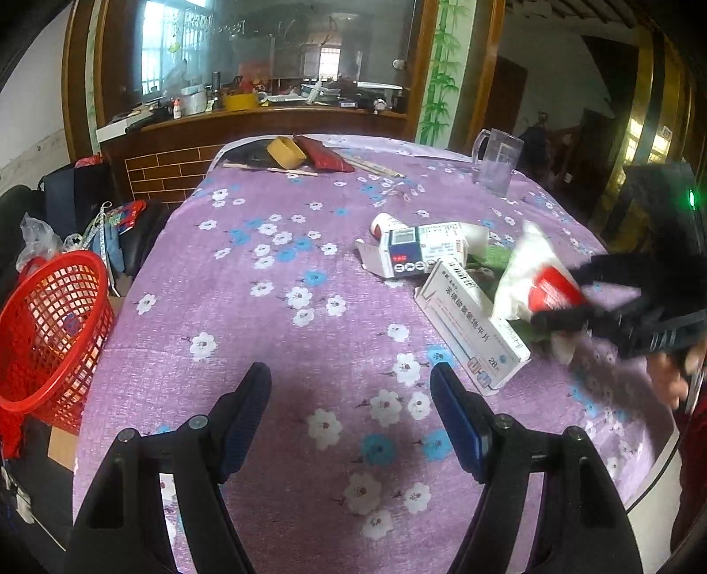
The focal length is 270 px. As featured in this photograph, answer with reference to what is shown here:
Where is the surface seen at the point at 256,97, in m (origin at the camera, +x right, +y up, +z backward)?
(-0.307, 0.634, -0.663)

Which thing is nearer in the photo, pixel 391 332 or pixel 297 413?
pixel 297 413

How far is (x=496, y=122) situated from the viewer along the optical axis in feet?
10.866

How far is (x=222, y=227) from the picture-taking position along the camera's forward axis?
12.08 inches

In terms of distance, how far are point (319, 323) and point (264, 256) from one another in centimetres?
10.6

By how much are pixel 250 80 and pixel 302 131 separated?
325 mm

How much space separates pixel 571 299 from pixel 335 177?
416 mm

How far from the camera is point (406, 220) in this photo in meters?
0.363

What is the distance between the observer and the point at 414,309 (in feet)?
0.803

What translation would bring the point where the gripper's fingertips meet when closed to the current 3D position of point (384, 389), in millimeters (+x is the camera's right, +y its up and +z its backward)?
(24, -33, -56)

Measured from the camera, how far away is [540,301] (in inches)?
6.21

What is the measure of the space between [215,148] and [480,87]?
0.963m

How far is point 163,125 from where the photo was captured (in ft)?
2.063

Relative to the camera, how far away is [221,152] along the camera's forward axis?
469mm

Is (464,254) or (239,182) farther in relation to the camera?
(239,182)

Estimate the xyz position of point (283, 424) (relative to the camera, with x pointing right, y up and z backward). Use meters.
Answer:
(-0.044, -0.084, -0.159)

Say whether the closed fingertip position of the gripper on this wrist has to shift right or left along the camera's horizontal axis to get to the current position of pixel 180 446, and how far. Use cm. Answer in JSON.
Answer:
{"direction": "left", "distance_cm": 4.9}

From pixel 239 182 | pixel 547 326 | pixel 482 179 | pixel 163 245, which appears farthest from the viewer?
pixel 482 179

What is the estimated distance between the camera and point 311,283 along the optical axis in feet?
0.833

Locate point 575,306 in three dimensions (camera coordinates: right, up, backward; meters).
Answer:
(0.142, -0.007, -0.129)

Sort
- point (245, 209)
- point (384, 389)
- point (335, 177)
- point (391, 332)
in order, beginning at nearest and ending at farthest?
point (384, 389) < point (391, 332) < point (245, 209) < point (335, 177)

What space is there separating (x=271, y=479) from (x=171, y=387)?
99mm

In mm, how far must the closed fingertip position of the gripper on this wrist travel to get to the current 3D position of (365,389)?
64

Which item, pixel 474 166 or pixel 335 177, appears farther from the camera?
pixel 474 166

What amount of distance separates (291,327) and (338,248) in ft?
0.392

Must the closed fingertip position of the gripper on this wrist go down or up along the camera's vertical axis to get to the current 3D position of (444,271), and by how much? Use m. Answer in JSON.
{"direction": "up", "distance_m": 0.054}

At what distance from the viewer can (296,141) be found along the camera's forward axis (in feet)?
1.623
